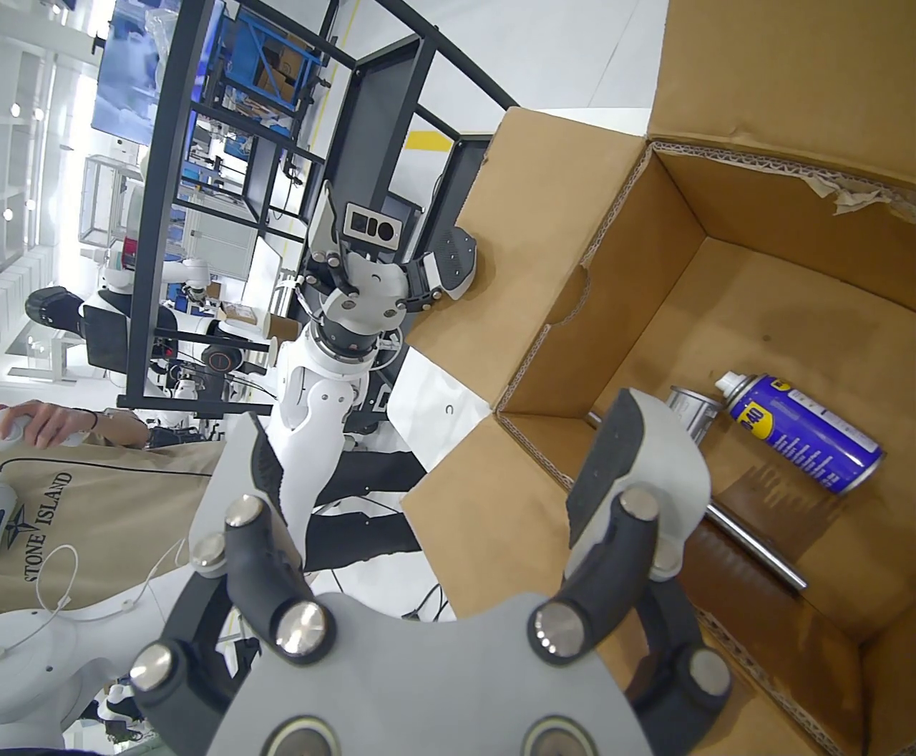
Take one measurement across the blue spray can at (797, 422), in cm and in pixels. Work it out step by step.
True span: about 4.6 cm
Edges: (776, 451), (814, 400)
Span in the image = sqrt((814 - 776)^2 + (451 - 400)^2) = 64 px
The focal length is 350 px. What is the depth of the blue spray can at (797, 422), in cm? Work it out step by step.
Depth = focal length * true span / span in the image = 350 * 4.6 / 64 = 25.2 cm
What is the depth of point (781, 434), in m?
0.242
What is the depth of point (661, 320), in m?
0.350
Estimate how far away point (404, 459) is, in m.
1.163
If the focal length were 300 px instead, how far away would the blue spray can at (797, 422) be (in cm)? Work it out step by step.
Depth = focal length * true span / span in the image = 300 * 4.6 / 64 = 21.6 cm
